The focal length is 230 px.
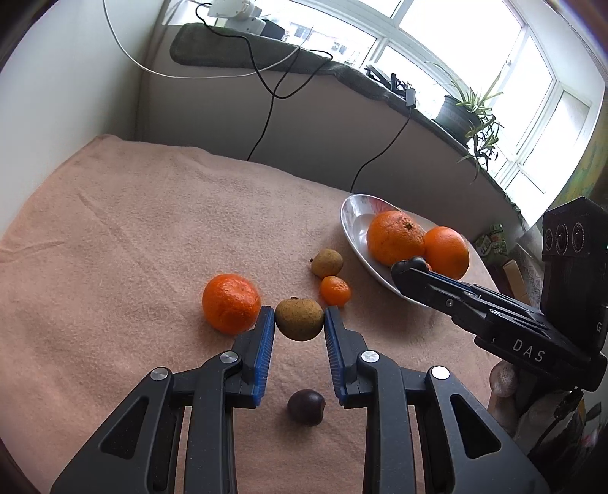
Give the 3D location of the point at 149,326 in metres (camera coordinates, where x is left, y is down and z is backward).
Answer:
(0.100, 0.050, -0.127)

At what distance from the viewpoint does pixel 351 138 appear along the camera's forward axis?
17.27 inches

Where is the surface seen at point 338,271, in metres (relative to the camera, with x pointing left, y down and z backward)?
(-0.036, 0.018, -0.215)

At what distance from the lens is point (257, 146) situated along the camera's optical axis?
423 millimetres

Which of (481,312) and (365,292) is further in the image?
(365,292)

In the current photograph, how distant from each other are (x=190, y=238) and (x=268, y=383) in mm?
137

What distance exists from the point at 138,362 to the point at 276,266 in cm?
14.0

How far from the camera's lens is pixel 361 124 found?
41.7 cm

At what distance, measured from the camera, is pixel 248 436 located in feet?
0.345

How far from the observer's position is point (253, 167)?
0.304 meters

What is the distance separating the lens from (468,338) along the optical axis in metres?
0.243

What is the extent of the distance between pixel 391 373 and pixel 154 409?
0.078 m

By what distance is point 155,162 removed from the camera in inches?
9.28

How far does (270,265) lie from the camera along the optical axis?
0.680 ft

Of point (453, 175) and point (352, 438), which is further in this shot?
point (453, 175)

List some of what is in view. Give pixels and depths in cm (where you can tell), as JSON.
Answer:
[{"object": "pink cloth", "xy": [133, 228], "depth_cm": 17.0}, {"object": "small mandarin", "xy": [334, 291], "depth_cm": 19.3}, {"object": "brown round fruit", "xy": [299, 319], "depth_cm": 11.5}, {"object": "potted plant", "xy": [467, 110]}]

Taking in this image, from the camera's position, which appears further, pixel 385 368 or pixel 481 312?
pixel 481 312

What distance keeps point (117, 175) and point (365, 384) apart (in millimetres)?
298
